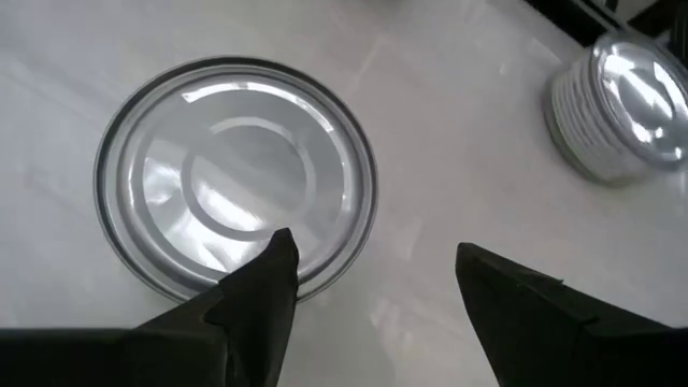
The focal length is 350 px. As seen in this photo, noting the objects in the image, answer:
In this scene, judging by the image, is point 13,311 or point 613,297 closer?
point 13,311

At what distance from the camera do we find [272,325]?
0.08 meters

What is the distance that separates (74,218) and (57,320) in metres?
0.03

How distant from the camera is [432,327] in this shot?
139 mm

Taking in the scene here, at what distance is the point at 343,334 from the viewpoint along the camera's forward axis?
0.13 metres

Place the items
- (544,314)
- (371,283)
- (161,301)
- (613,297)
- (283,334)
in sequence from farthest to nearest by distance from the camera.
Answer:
(613,297) > (371,283) > (161,301) > (283,334) > (544,314)

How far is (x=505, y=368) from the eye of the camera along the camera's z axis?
0.08m

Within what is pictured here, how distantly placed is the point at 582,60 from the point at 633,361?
19.9 cm

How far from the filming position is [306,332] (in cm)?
12.5

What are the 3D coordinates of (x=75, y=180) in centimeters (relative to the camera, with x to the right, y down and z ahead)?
(-9.0, -0.5, 11.5)

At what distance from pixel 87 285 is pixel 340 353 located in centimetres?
8.5

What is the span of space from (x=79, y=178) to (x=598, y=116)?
0.24m

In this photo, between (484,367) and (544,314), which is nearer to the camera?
(544,314)

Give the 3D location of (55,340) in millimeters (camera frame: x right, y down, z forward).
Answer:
(-30, 15, 36)

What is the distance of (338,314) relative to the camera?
0.13 metres

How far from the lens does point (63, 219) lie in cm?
11.0

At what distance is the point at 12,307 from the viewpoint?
0.10 m

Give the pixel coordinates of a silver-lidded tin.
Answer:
(238, 188)
